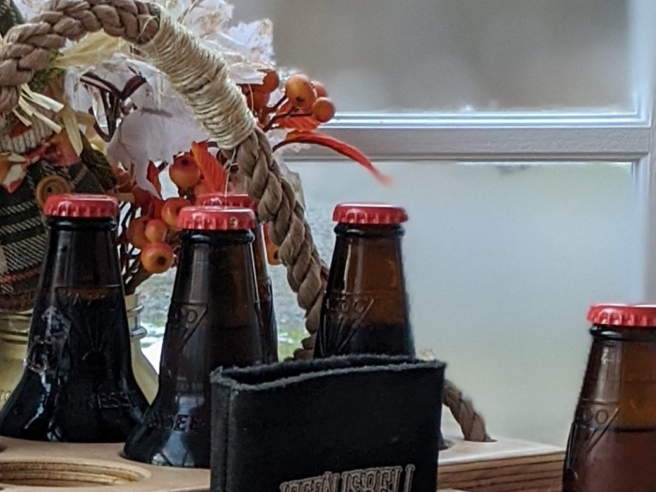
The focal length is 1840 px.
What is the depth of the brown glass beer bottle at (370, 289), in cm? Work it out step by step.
Edges: (364, 203), (364, 354)
Physical span ~ 8.4 cm
Apparent span = 354 - 203 = 151 px
Distance from the camera = focal length * physical span / apparent span = 1840 * 8.4 / 151 = 102.4 cm
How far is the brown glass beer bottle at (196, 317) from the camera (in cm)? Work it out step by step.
Edges: (244, 196), (177, 468)
Physical span ~ 14.7 cm
Apparent span = sqrt((244 - 177)**2 + (468 - 196)**2) = 280 px
Distance from the camera = focal length * physical span / apparent span = 1840 * 14.7 / 280 = 96.6 cm
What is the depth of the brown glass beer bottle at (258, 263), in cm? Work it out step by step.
Edges: (232, 192), (277, 360)
Physical span ~ 10.1 cm
Apparent span = sqrt((277 - 232)**2 + (360 - 192)**2) = 174 px
Distance from the camera = focal length * physical span / apparent span = 1840 * 10.1 / 174 = 106.8 cm
